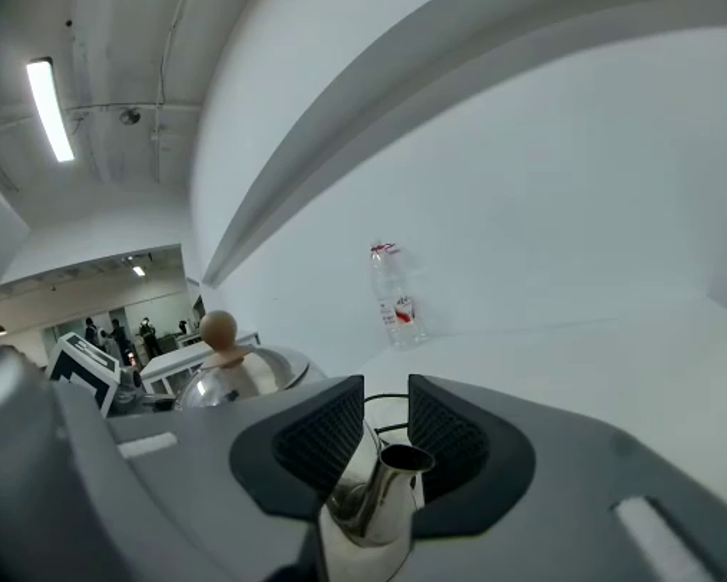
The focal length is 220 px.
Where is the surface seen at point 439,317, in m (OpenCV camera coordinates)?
(0.203, 0.074, 0.559)

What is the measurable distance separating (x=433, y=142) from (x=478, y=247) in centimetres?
27.4

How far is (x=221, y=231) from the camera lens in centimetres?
126.8

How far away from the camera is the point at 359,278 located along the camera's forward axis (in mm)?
727

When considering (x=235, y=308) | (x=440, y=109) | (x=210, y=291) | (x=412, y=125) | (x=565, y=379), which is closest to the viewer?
(x=565, y=379)

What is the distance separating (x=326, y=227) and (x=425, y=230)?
0.398 meters

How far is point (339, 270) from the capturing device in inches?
30.89

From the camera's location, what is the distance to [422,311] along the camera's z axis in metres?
0.594

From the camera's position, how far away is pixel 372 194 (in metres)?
0.595

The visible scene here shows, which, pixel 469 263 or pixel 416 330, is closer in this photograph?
pixel 469 263

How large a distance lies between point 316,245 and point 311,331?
0.437 metres

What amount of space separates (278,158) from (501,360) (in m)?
0.894

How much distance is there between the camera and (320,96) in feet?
1.450

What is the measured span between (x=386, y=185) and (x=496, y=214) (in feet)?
1.001

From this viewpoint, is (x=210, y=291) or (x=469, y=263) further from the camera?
(x=210, y=291)

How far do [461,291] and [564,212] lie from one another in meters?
0.289

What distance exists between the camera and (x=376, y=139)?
0.532m

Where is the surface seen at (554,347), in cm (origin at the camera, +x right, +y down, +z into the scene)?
(36.3, 11.9, 32.3)

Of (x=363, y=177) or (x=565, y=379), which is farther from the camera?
(x=363, y=177)

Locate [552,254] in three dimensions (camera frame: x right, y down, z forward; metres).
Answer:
(0.375, -0.067, 0.333)

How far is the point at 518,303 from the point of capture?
40.9 centimetres

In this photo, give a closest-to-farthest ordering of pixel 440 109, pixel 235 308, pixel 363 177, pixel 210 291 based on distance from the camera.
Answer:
pixel 440 109
pixel 363 177
pixel 235 308
pixel 210 291

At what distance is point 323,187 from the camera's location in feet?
2.393
